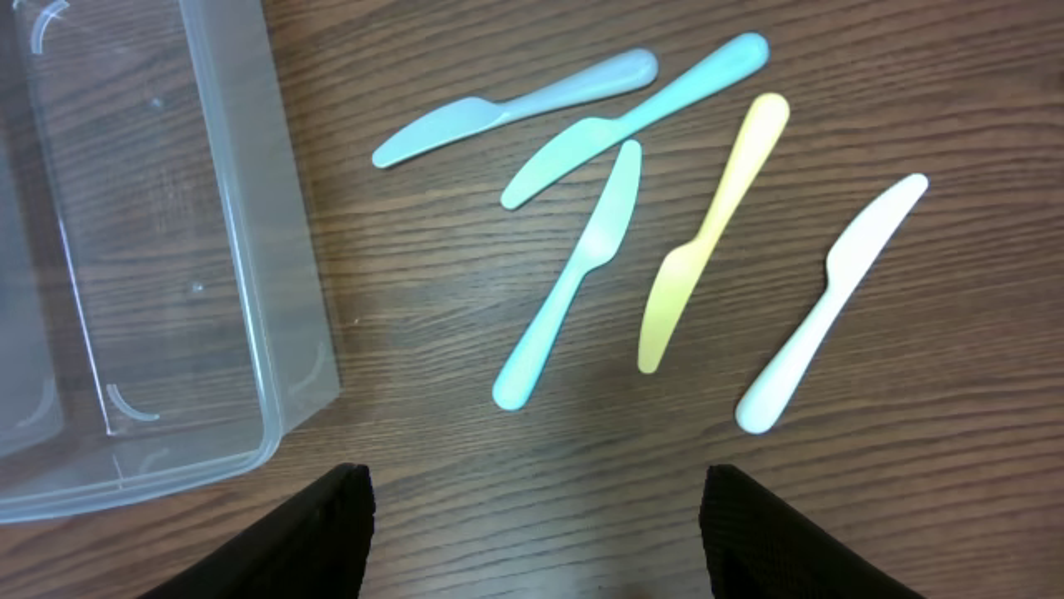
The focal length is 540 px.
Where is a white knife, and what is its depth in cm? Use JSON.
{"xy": [858, 247], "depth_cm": 30.3}
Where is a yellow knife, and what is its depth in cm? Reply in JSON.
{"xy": [770, 110], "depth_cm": 30.3}
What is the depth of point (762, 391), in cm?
30.8
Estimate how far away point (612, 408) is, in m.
0.32
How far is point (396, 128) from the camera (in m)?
0.33
